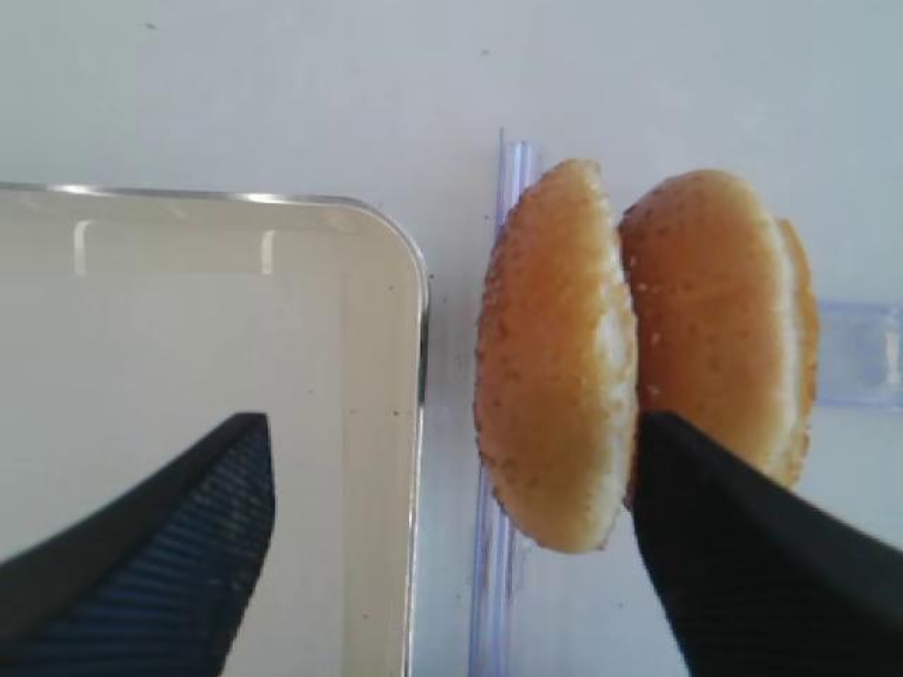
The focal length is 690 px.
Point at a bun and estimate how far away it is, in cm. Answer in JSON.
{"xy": [556, 344], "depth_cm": 13.0}
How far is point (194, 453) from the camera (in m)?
0.101
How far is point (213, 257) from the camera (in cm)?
23.8
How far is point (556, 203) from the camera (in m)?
0.145
